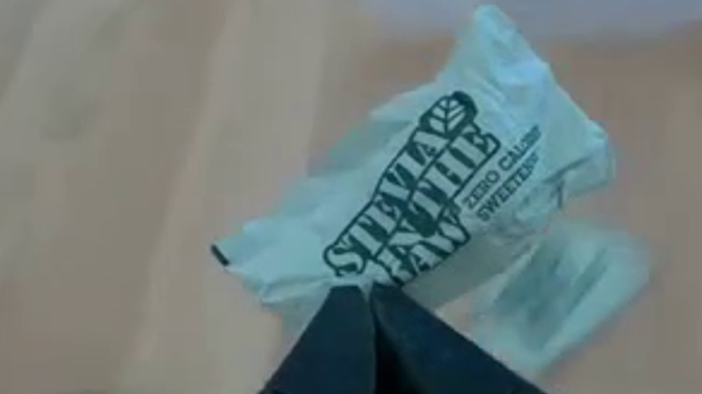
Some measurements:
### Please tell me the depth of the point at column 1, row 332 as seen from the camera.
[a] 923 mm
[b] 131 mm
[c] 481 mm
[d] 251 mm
d

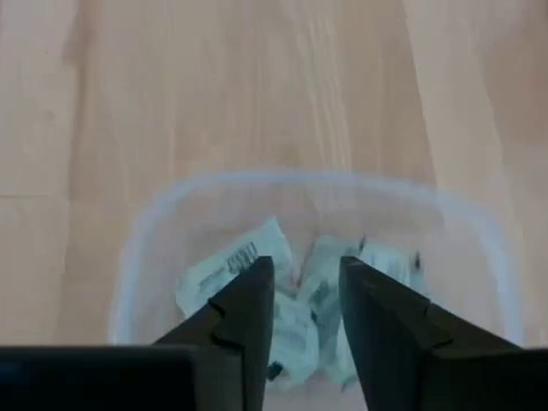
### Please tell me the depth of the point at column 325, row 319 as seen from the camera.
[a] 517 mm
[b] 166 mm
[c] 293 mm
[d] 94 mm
b

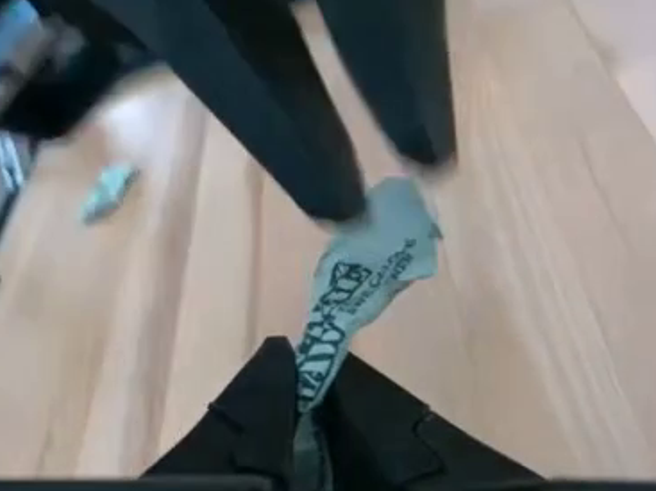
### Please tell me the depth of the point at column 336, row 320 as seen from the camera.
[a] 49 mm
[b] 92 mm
b

